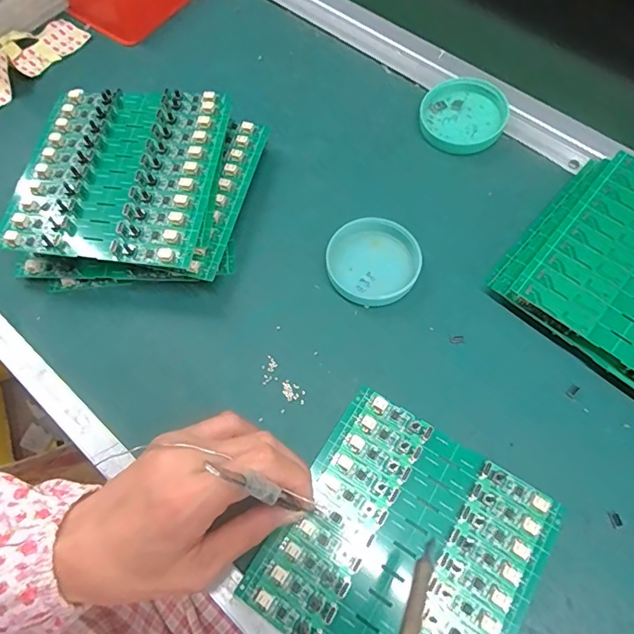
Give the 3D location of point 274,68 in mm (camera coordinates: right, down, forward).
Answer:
(-39, -224, 425)

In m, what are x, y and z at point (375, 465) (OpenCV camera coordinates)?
(0.035, 0.090, 0.288)

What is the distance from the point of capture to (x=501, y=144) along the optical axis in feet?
1.27

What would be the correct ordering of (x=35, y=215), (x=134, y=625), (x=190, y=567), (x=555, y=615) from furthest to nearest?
(x=134, y=625), (x=35, y=215), (x=555, y=615), (x=190, y=567)

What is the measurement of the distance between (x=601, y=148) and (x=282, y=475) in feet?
1.13

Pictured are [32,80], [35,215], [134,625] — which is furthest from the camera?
[32,80]

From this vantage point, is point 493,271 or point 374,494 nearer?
point 374,494

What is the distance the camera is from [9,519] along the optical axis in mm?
238

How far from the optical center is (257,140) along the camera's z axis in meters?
0.36

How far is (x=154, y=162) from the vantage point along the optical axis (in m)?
0.33

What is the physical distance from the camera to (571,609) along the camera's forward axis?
26.1 centimetres

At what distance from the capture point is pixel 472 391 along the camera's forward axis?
1.019 feet

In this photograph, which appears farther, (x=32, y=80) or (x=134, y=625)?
(x=32, y=80)

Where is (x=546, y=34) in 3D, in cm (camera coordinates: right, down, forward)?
(23.5, -29.1, 49.5)

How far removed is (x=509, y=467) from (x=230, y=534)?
0.550 feet

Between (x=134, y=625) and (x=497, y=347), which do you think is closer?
(x=497, y=347)

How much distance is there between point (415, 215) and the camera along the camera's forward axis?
0.36 m

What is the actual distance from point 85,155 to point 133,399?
177mm

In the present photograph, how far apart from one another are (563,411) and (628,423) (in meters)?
0.04

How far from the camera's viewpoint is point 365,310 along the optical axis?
0.33 meters

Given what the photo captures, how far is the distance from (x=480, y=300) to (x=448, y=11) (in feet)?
1.21

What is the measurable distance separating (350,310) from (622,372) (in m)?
0.17

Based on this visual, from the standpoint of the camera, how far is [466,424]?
30.3cm
